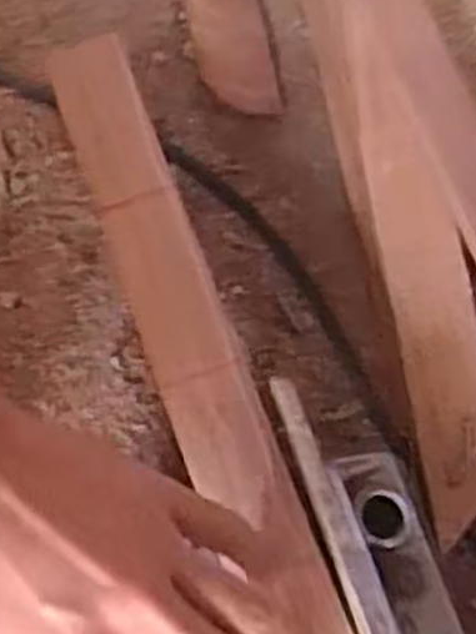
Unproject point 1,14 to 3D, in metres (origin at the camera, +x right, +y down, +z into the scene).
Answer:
(-0.123, -0.158, 0.485)

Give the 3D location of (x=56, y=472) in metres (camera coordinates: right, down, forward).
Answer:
(-0.060, 0.051, 0.327)

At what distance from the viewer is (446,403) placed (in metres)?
0.44

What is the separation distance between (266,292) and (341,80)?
10.6 centimetres

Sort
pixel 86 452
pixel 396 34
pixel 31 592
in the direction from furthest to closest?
pixel 396 34 → pixel 86 452 → pixel 31 592

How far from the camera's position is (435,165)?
446mm

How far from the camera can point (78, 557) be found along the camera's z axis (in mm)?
309

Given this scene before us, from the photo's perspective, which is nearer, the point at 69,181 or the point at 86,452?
the point at 86,452

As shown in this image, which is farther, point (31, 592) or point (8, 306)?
point (8, 306)

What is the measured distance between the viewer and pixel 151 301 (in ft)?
1.34

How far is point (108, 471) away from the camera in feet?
1.11

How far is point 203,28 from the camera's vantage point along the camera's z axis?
0.48 m

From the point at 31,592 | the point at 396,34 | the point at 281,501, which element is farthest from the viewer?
the point at 396,34

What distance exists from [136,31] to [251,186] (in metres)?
0.10

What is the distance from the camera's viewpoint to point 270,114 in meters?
0.48

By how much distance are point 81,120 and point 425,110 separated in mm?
156

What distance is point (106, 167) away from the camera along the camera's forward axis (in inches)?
16.63

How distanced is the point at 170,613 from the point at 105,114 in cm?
21.6

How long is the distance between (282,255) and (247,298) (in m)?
0.03

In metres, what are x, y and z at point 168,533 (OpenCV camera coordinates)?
(-0.024, 0.071, 0.333)

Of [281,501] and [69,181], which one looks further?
[69,181]

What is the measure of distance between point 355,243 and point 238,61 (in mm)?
108

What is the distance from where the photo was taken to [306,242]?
18.52 inches
